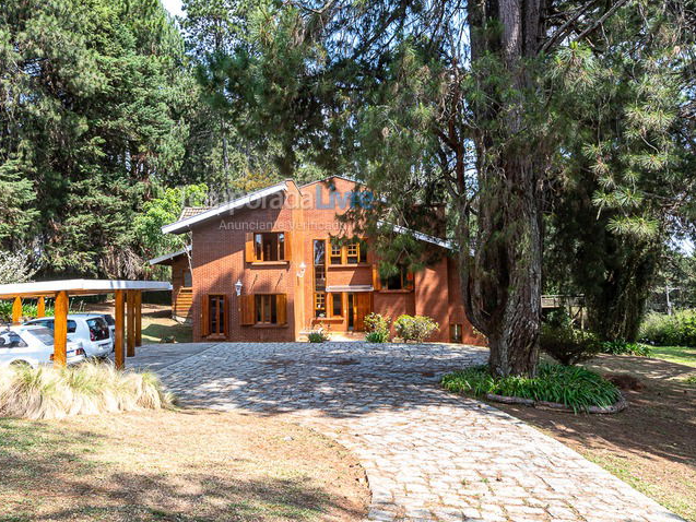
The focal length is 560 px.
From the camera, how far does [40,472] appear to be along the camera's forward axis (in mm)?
4570

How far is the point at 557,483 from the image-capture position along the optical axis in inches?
234

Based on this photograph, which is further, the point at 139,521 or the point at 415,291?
the point at 415,291

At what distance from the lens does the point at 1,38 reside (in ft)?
72.7

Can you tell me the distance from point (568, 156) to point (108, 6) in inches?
1164

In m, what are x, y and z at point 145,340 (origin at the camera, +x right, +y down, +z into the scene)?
(-9.01, 3.47, 23.50)

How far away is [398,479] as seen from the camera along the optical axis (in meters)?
5.77

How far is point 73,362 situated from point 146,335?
15008 mm

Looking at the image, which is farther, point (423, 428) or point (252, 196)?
point (252, 196)

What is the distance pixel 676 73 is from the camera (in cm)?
871

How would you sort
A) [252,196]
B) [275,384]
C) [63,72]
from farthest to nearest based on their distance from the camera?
[63,72] → [252,196] → [275,384]

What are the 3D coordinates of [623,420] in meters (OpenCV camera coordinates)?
(4.26, 2.53, 9.49)

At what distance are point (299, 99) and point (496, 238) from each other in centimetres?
452

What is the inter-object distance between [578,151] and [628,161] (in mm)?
1373

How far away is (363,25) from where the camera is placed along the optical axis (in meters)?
11.4

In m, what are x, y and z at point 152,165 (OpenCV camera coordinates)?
(-12.41, -5.99, 33.33)

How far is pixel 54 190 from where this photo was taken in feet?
95.1

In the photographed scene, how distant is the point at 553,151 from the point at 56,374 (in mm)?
8378

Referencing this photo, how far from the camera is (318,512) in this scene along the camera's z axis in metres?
4.67

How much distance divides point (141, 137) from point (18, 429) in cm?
2860

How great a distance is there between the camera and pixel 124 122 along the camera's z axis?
100ft

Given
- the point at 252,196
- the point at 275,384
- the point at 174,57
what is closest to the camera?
the point at 275,384

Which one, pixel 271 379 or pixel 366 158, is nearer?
pixel 366 158
